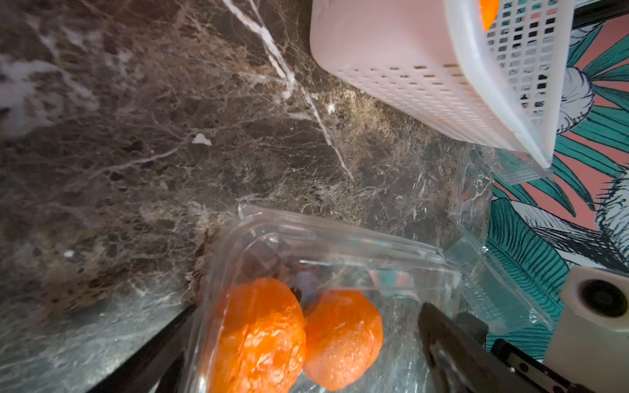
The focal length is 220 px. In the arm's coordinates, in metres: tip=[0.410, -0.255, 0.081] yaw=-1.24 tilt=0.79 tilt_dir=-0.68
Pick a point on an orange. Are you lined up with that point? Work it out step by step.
Orange: pixel (260, 348)
Going straight down, the gripper lands at: (246, 268)
Offset right in the image ≈ -0.013 m (measured parallel to the ground, though from here the point appears right of the landing spot)
Offset up in the image ≈ -0.019 m
Image right, in the arm's axes = (cos(yaw), sin(yaw)) = (cos(-1.24), sin(-1.24)) = (0.325, -0.946)
Image up, in the arm's axes = (-sin(yaw), cos(yaw)) = (0.946, 0.325)
Move = offset right × image right + offset up × image up = -0.013 × (0.325, -0.946) + (-0.019) × (0.946, 0.325) = (-0.022, 0.006) m
Goal = tip + move = (0.410, -0.255) + (-0.022, 0.006) = (0.388, -0.249) m
Distance to move = √((-0.022)² + 0.006²) = 0.023 m
Lined up (within 0.02 m)? 0.023 ≥ 0.02, so no
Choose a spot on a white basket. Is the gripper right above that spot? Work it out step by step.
White basket: pixel (411, 51)
Going straight down, the gripper lands at: (246, 268)
Offset right in the image ≈ 0.040 m
Offset up in the image ≈ 0.106 m
Image right, in the arm's axes = (cos(yaw), sin(yaw)) = (cos(-1.24), sin(-1.24)) = (0.325, -0.946)
Image up, in the arm's axes = (-sin(yaw), cos(yaw)) = (0.946, 0.325)
Move = offset right × image right + offset up × image up = 0.040 × (0.325, -0.946) + 0.106 × (0.946, 0.325) = (0.113, -0.003) m
Goal = tip + move = (0.410, -0.255) + (0.113, -0.003) = (0.523, -0.258) m
Distance to move = √(0.113² + (-0.003)²) = 0.113 m
Lined up (within 0.02 m)? 0.113 ≥ 0.02, so no
